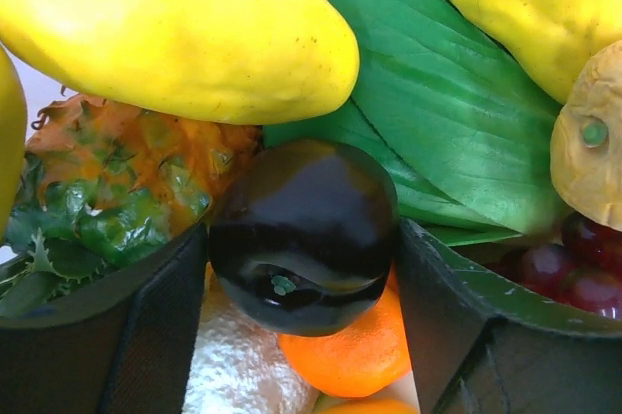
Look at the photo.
Am I right that the dark round fruit seen at (303, 233) is wider than 120 millimetres?
Answer: Nope
Measure the straight-line distance from the dark round fruit seen at (303, 233) to the small pineapple seen at (129, 169). (in millimetres)
Answer: 63
How far apart, point to point, are the orange seen at (350, 363) and the green leaf seen at (453, 104), in millimetres?
Answer: 105
